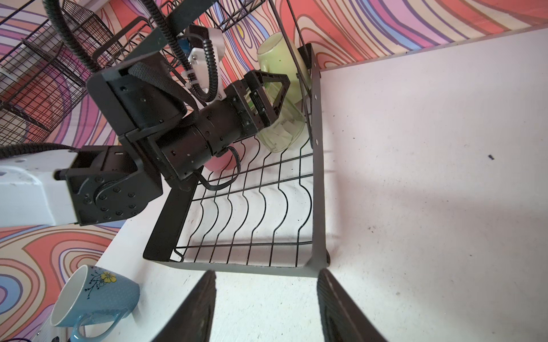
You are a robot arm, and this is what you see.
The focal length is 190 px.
between the surface at x=85, y=274 and the surface at x=122, y=17 which is further from camera
Reply in plain English.

It's the surface at x=122, y=17.

Between the surface at x=36, y=162 and the surface at x=413, y=69, which is further from where the shot was taken? Reply in plain English.

The surface at x=413, y=69.

Between the surface at x=100, y=307 and the surface at x=490, y=132, which is further from where the shot was taken? Reply in plain English.

That would be the surface at x=100, y=307.

